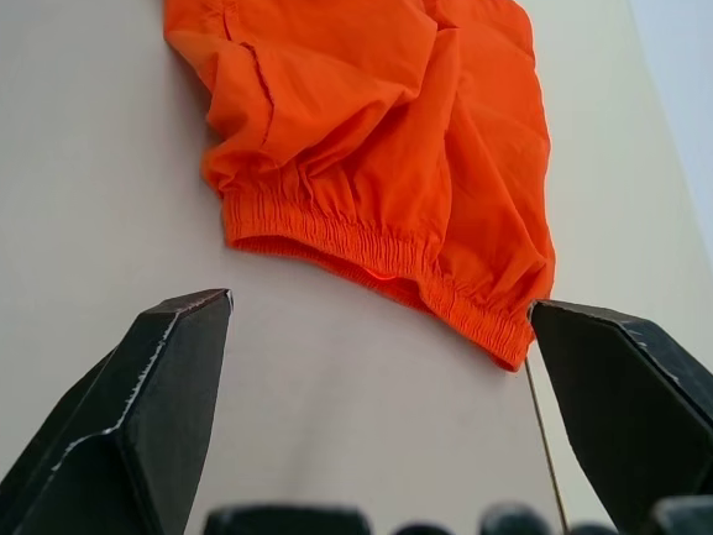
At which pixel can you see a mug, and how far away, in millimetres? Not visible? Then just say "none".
none
